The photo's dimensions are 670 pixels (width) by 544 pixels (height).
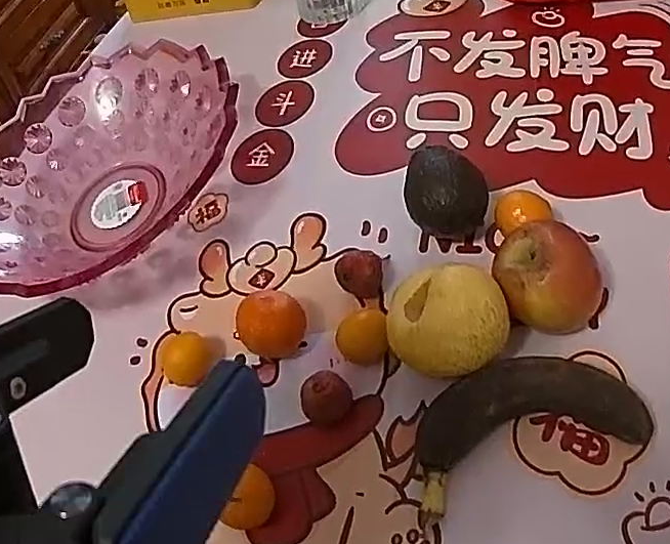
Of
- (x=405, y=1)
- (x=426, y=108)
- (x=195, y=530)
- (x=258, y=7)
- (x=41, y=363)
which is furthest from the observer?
(x=258, y=7)

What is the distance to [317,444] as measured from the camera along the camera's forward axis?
1.226 feet

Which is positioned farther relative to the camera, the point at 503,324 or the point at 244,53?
the point at 244,53

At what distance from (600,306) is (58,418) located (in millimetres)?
390

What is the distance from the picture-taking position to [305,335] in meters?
0.419

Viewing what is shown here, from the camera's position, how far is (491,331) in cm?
33.0

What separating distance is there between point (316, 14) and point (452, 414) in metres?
0.464

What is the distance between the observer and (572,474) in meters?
0.324

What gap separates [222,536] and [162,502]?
11.71 inches

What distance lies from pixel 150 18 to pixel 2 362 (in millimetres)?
696

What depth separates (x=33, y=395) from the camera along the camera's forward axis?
0.435 feet

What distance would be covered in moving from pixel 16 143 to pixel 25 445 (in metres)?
0.277

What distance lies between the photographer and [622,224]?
16.07 inches

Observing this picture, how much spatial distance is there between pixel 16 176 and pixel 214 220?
0.214 metres

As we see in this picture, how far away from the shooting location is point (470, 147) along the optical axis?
0.482 meters

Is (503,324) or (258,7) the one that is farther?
(258,7)

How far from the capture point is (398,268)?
43.2 cm

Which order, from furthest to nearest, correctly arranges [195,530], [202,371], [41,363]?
[202,371] → [41,363] → [195,530]

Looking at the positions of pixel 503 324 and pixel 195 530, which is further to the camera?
pixel 503 324

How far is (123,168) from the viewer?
557mm

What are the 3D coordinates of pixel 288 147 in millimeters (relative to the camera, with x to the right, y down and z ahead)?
(-42, -104, 528)

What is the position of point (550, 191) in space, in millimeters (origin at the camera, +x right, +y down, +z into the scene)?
(158, -59, 440)

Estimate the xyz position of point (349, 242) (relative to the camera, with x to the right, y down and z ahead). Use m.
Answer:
(0.011, -0.021, 0.455)
